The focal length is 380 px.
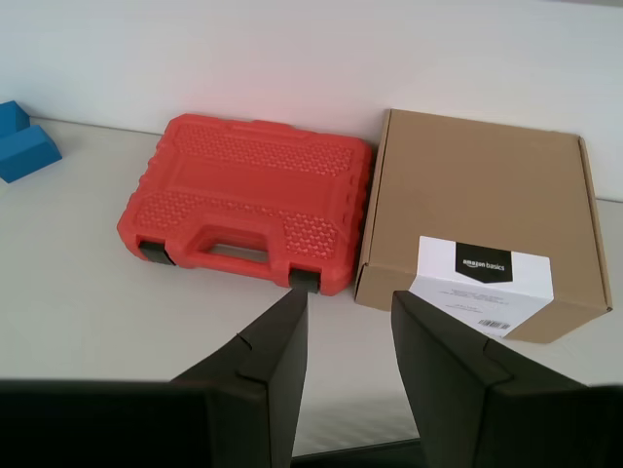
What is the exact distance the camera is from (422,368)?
81 mm

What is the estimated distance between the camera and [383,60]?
382 mm

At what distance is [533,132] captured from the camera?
419 mm

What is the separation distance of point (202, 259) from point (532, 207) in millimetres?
344

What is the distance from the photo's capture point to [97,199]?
50.4cm

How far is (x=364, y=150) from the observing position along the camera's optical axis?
45.1 cm

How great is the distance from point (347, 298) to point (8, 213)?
0.46 metres

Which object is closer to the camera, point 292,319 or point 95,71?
point 292,319

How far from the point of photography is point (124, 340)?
414mm

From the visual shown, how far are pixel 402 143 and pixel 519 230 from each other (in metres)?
0.15

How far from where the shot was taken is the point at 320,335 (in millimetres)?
406

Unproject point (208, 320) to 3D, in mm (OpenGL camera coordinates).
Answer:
(-122, -95, -423)

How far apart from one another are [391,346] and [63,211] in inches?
17.81

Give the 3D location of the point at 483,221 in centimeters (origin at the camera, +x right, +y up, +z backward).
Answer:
(16.0, 1.4, -36.4)

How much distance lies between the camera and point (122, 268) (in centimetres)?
45.5

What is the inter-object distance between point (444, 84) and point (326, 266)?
22.9cm

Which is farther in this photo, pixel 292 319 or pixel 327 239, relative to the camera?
pixel 327 239

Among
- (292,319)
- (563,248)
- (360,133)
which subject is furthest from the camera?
(360,133)

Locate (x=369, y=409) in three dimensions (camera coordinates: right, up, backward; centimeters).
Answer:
(5.1, -17.2, -37.2)

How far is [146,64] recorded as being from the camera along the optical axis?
438 mm

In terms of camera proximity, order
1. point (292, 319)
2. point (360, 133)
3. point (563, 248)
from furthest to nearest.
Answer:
1. point (360, 133)
2. point (563, 248)
3. point (292, 319)

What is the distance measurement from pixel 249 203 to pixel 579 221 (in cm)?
33.6
